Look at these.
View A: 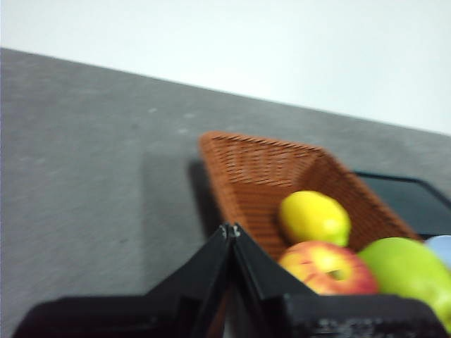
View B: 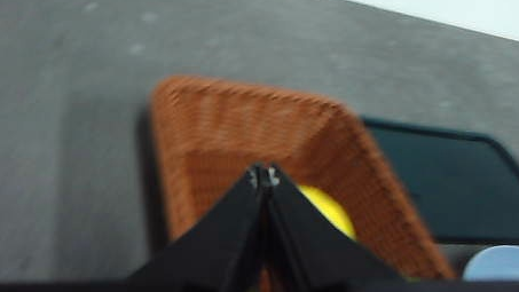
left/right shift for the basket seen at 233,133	left 2.8 cm
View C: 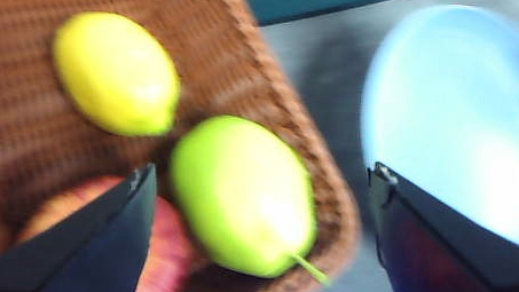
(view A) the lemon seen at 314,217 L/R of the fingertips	right
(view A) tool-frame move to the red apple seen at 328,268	right 6.7 cm, down 6.9 cm, forward 6.7 cm
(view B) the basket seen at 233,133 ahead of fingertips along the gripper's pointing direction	29.8 cm
